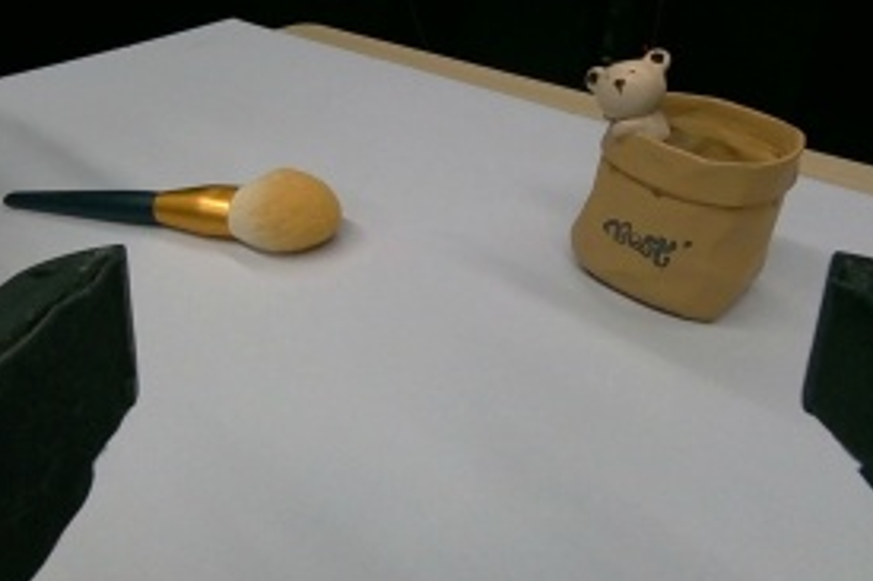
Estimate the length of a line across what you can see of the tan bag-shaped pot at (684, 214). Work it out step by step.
True size ≈ 9.8 cm
Edges: (629, 292), (704, 96)
Size in pixels = √((704 − 629)² + (292 − 96)²) = 210 px
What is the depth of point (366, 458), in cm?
23.6
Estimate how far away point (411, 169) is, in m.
0.42
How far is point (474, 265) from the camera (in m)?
0.34
